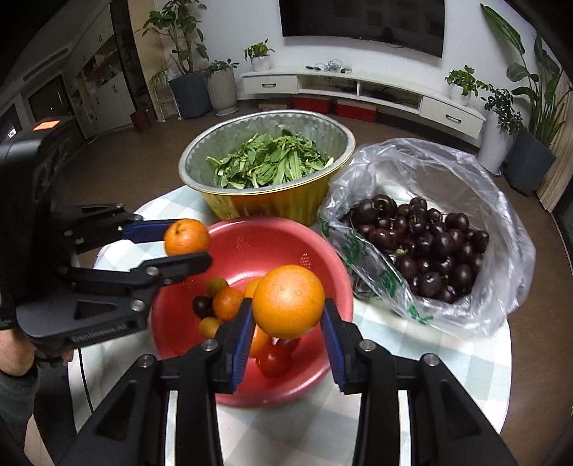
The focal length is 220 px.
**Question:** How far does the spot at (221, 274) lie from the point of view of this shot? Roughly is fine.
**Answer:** The spot at (221, 274) sits about 26 centimetres away.

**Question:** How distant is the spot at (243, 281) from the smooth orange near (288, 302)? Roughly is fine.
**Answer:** My estimate is 17 centimetres.

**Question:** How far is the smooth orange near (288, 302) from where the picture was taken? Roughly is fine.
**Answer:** Depth: 10 centimetres.

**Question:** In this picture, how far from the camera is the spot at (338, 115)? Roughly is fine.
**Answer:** Close to 161 centimetres.

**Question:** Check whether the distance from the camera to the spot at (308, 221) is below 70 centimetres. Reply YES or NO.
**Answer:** YES

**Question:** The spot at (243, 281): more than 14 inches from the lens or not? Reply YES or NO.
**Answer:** NO

